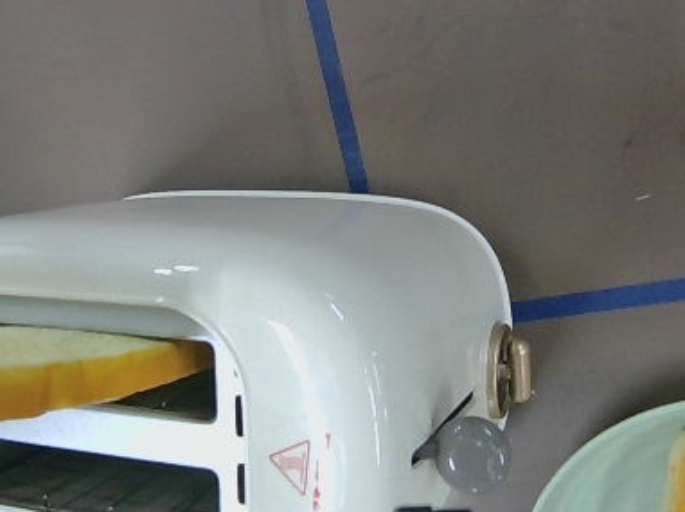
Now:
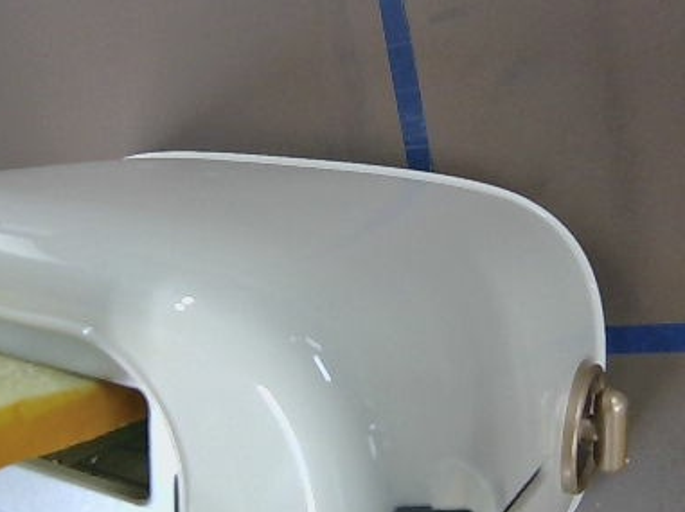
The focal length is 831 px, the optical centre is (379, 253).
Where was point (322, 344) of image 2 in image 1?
[338, 297]
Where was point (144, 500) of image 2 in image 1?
[211, 419]
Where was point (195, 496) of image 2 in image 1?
[254, 407]
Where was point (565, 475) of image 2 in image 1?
[490, 404]
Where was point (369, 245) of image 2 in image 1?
[347, 241]
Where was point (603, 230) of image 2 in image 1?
[500, 231]
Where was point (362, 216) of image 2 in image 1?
[335, 224]
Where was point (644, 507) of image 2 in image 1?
[545, 436]
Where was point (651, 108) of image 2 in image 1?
[527, 140]
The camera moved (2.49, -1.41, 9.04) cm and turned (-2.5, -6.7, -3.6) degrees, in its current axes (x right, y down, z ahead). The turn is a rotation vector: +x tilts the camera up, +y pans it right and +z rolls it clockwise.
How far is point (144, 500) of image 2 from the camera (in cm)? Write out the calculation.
In image 1: (211, 419)
Lens distortion: small
With the camera's turn undone = (211, 419) rotated by (2.5, 6.7, 3.6) degrees = (302, 372)
Shift in x = 302 − 144 = 158 px
Pixels from centre = 302 − 379 = -77 px
Depth = (focal length × move right − pixels from centre × move ahead) ÷ shift = (831 × 2.49 − (-77) × 9.04) ÷ 158 = (2069.19 − (-696.08)) ÷ 158 = 2765.27 ÷ 158 = 17.5 cm
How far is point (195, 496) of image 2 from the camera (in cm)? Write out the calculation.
In image 1: (254, 407)
Lens distortion: small
With the camera's turn undone = (254, 407) rotated by (2.5, 6.7, 3.6) degrees = (344, 363)
Shift in x = 344 − 195 = 149 px
Pixels from centre = 344 − 379 = -35 px
Depth = (focal length × move right − pixels from centre × move ahead) ÷ shift = (831 × 2.49 − (-35) × 9.04) ÷ 149 = (2069.19 − (-316.4)) ÷ 149 = 2385.59 ÷ 149 = 16.0 cm
